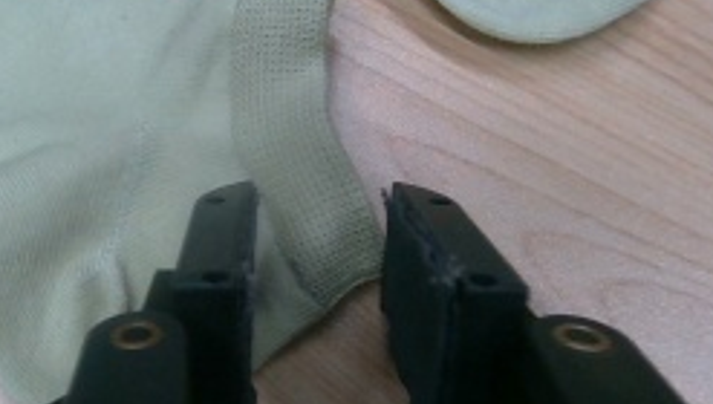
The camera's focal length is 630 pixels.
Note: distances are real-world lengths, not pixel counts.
Straight-line distance, the point at (269, 333) to the point at (648, 50): 9.7 centimetres.
The estimated depth of the point at (521, 229) from the camera is 12.0 centimetres.
In camera coordinates, the point at (269, 333) has a depth of 9.8 centimetres.
The point at (102, 108) sits 10.6 centimetres from the camera.
